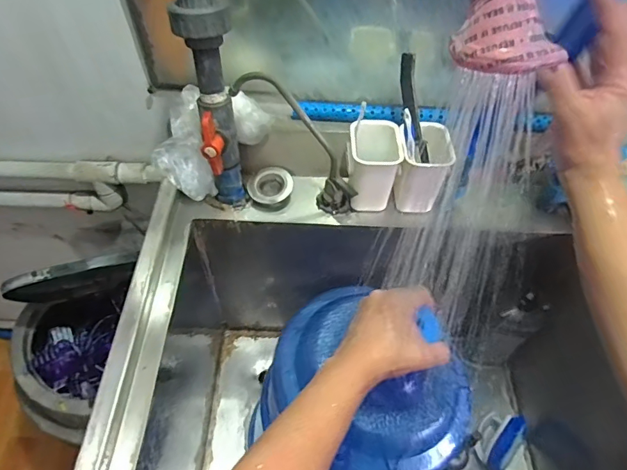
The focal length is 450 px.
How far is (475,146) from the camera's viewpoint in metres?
0.692

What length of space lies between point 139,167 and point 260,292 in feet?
1.224

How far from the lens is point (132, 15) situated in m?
0.640

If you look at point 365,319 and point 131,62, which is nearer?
point 365,319

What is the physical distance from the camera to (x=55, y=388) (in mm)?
839

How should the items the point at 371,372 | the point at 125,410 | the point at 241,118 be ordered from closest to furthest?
the point at 371,372 < the point at 125,410 < the point at 241,118

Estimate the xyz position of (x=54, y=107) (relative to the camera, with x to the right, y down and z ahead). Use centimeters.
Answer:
(-46.2, -22.7, 80.3)

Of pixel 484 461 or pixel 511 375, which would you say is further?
pixel 511 375

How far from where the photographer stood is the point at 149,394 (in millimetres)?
534

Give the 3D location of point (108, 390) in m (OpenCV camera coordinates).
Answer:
(-0.227, 0.172, 0.500)

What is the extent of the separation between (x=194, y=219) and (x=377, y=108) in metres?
0.338

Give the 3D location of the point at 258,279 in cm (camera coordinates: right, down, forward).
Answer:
(-12.8, 10.3, 105.3)

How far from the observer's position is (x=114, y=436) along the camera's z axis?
0.487 metres

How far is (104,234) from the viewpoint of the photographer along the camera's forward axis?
1.063m

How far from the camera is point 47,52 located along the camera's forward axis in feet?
2.313

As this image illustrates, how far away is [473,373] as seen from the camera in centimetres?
97.2

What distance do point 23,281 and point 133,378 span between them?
1.097ft

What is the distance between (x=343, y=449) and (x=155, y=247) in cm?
35.8

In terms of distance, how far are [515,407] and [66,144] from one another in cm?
104.8

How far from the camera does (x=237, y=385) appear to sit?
930 mm

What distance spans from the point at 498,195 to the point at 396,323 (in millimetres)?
386

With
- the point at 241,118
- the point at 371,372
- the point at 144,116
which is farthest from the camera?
the point at 144,116

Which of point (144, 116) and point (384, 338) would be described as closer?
point (384, 338)
